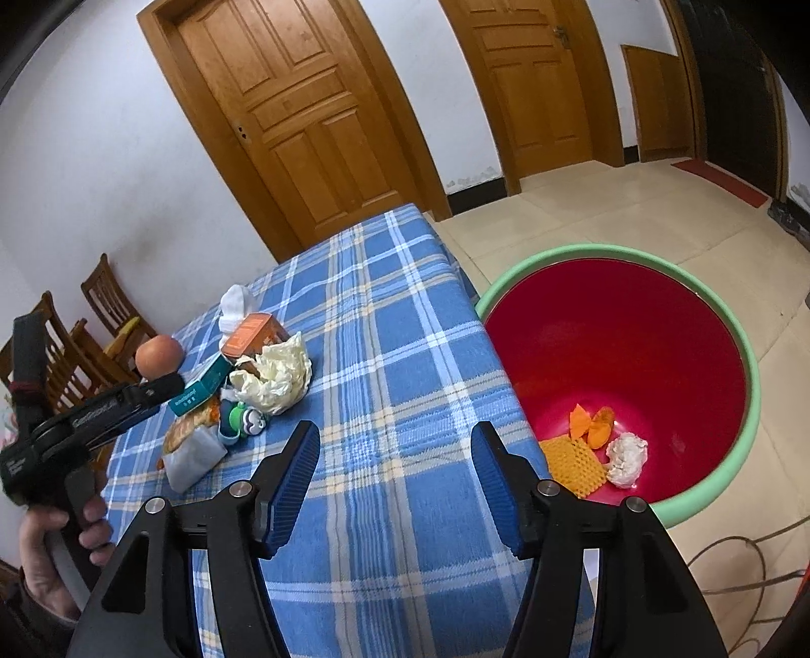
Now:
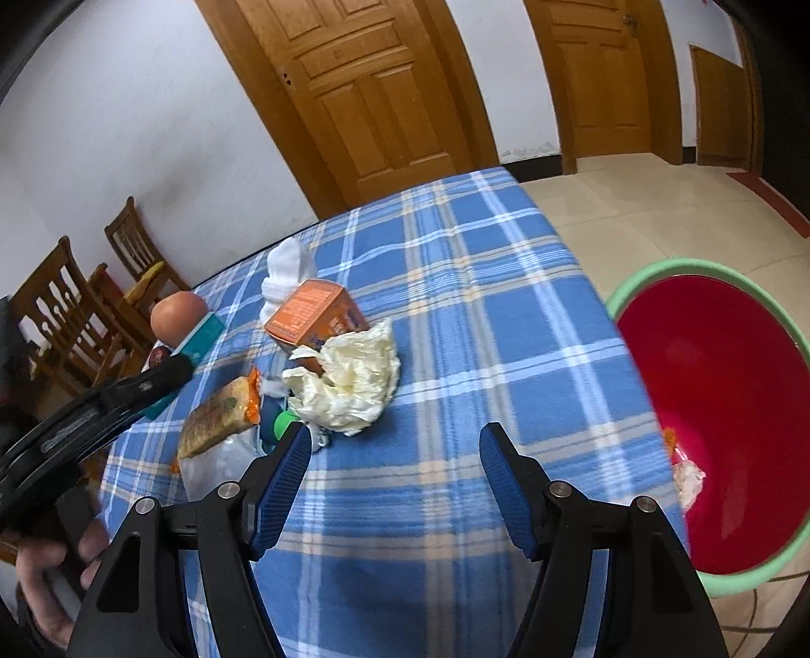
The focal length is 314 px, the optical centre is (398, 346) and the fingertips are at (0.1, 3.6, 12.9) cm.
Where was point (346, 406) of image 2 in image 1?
[268, 388]
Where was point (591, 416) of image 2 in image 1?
[445, 379]
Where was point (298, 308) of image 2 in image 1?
[242, 333]
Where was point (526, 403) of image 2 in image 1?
[396, 377]
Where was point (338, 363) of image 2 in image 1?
[266, 364]
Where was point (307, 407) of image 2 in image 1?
[242, 391]
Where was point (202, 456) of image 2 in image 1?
[180, 449]
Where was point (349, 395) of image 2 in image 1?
[270, 382]
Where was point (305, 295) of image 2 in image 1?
[247, 324]
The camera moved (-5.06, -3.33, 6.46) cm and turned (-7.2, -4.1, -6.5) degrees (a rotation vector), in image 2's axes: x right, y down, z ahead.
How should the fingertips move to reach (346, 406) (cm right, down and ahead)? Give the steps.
Match in image 1: (268, 388)
Lens distortion: small
With the camera's turn undone = (268, 388) rotated by (7.2, 4.1, 6.5) degrees = (293, 335)
Disparity in y = 335 - 406 = -71 px
Pixels from centre = 335 - 346 = -11 px
Depth = (focal length · move down - pixels from centre · move ahead) / disparity = (314 · (-3.33) - (-11) · 6.46) / (-71) = (-1045.62 - (-71.06)) / (-71) = -974.56 / (-71) = 13.7 cm
Right of the camera = (x - centre x) · depth / focal length = (346 - 398) · 13.7 / 314 = -2.3 cm
Down from the camera = (y - centre y) · depth / focal length = (406 - 346) · 13.7 / 314 = 2.6 cm
Offset = (right, down, depth) - fingertips = (-2.3, 2.6, 13.7) - (0.1, 3.6, 12.9) = (-2.4, -1.0, 0.8) cm
Would the fingertips close on that exact spot? maybe
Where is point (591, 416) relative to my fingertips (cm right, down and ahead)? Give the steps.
Match in image 1: (445, 379)
Lens distortion: too large to triangulate
Depth by eye ≈ 12.6 cm
Right of the camera ≈ 9.2 cm
Down from the camera ≈ 3.3 cm
Offset = (right, down, depth) - fingertips = (9.2, 3.3, 12.6) - (0.1, 3.6, 12.9) = (9.1, -0.3, -0.3) cm
Would the fingertips close on that exact spot? no
